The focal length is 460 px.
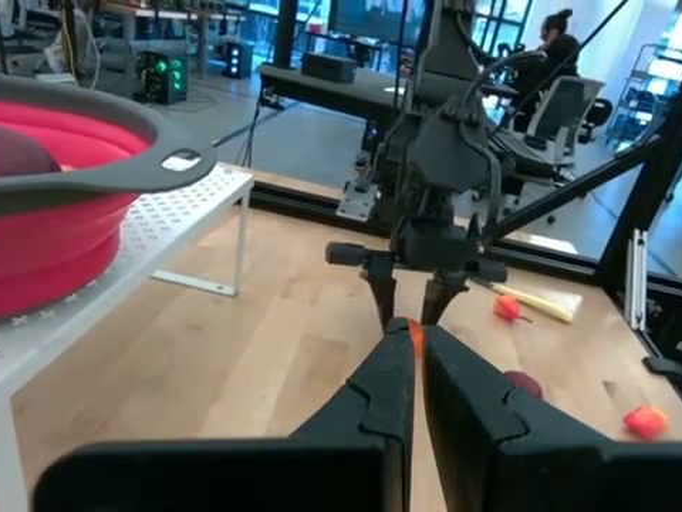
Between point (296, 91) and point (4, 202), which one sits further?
point (296, 91)

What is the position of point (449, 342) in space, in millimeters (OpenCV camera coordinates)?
(22, 18, 93)

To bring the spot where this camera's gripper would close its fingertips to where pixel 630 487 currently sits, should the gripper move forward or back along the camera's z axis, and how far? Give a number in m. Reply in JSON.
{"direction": "back", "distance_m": 0.074}

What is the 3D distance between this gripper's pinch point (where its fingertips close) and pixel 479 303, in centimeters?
50.8

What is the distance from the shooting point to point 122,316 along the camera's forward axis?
1.482ft

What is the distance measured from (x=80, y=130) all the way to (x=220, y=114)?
4.638 meters

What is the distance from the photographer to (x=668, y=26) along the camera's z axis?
3940mm

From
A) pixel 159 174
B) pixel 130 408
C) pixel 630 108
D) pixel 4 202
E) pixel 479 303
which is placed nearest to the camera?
pixel 4 202

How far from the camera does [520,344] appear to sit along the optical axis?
20.43 inches

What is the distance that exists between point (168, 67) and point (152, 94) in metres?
0.308

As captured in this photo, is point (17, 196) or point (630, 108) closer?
point (17, 196)

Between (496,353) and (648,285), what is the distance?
0.371 m

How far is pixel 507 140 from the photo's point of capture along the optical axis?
1128 mm

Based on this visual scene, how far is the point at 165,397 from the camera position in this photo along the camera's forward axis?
372mm

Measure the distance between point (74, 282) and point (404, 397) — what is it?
211 mm

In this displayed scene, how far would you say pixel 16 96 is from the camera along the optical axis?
30.0 cm

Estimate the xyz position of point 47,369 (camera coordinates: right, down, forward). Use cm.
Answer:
(-23.3, 9.0, 37.9)

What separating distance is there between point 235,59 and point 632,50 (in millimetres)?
4333

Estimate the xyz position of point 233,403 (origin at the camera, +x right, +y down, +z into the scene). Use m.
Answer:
(-0.086, 0.119, 0.378)

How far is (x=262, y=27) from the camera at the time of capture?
5616mm

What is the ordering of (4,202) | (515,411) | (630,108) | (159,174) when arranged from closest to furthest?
(515,411), (4,202), (159,174), (630,108)

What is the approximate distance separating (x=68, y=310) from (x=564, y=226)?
3463 mm

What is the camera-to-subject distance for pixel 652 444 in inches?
1.34

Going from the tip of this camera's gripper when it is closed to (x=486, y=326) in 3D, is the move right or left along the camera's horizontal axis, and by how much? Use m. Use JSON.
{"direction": "right", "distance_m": 0.159}

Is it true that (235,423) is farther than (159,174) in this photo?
Yes

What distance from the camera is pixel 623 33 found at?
13.282 feet

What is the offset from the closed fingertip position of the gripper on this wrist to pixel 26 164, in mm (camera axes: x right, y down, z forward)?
(-137, -55, 74)
